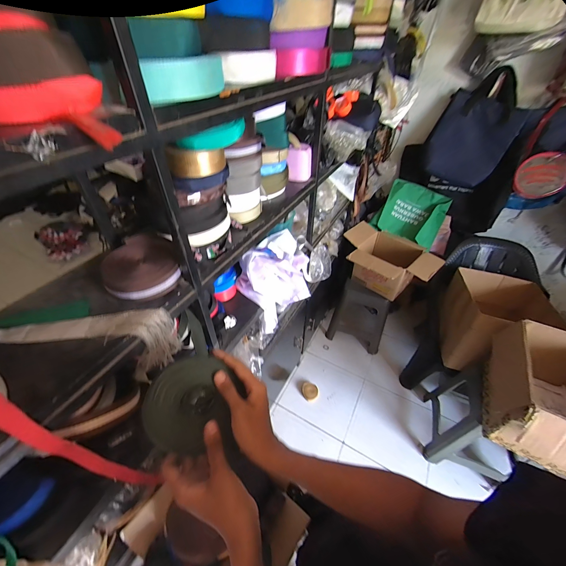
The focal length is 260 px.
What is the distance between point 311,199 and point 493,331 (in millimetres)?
916

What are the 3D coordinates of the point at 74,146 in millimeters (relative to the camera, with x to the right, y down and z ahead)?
(-207, -135, 251)

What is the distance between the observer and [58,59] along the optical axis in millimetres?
247

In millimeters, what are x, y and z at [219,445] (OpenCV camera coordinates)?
(-78, 199, 311)

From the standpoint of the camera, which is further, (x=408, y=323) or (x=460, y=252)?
(x=408, y=323)

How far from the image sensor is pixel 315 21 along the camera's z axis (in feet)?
1.679

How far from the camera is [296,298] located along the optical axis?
0.840 metres

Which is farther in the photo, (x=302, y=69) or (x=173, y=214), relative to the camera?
(x=302, y=69)

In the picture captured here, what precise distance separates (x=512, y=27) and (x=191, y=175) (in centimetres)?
136.9

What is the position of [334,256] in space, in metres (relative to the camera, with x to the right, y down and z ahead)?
(0.274, -0.140, 1.387)

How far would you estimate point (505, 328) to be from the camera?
101.6 cm

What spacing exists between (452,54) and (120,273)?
5.400 feet

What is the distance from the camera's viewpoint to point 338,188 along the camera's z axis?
1070 millimetres

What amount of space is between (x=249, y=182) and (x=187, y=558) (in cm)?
78.1

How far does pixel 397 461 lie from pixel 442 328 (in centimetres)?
69.3

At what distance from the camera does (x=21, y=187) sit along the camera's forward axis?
0.225m

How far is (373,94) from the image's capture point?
1.043 meters

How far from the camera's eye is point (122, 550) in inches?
22.64

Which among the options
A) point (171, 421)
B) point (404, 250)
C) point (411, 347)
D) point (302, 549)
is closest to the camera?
point (171, 421)

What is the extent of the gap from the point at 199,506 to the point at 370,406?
1.415m

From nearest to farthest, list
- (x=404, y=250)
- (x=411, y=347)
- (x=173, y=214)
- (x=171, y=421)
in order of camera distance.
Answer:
(x=171, y=421)
(x=173, y=214)
(x=404, y=250)
(x=411, y=347)

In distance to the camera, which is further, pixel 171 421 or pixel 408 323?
pixel 408 323

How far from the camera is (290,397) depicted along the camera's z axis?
1.464 metres
